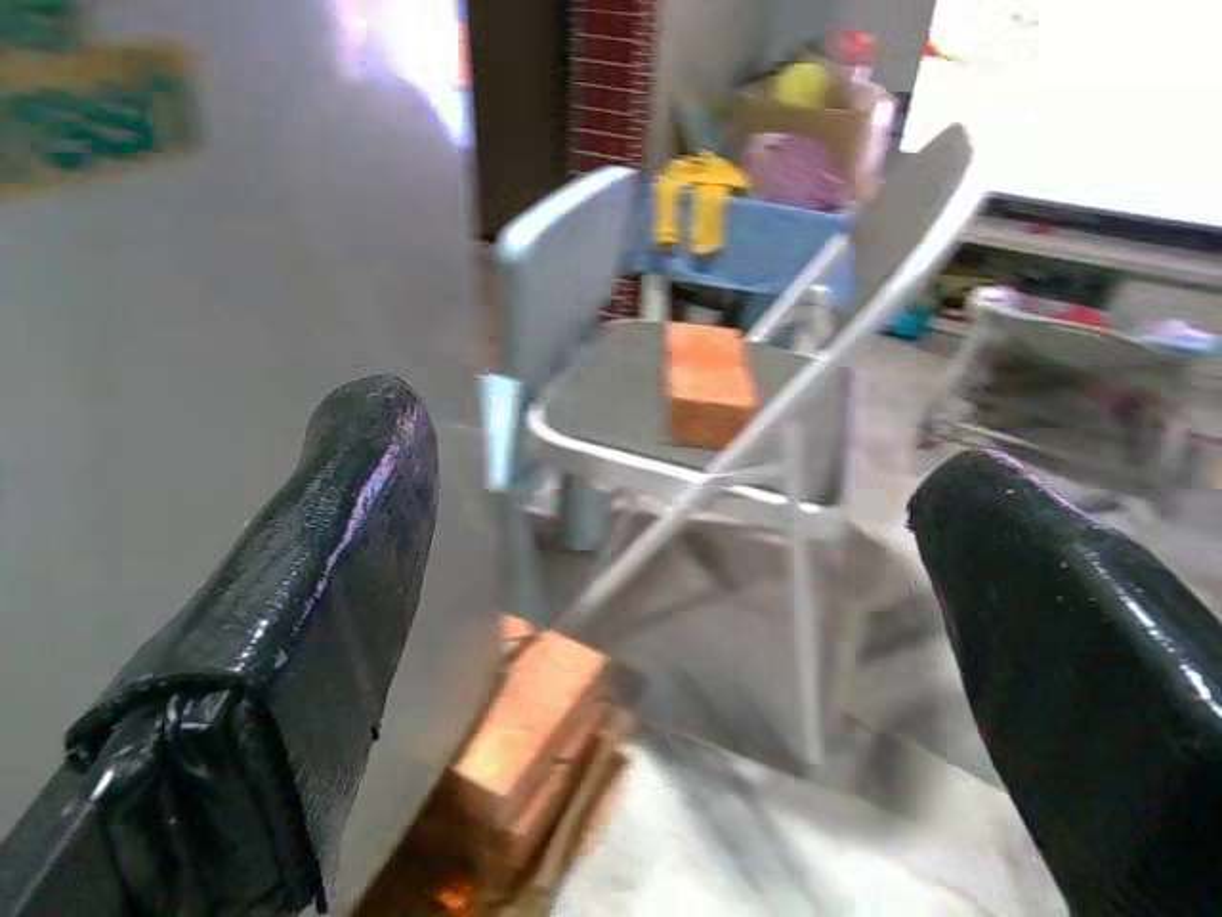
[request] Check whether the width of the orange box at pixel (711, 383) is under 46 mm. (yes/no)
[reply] no
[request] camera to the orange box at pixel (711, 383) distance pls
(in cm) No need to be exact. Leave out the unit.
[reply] 86
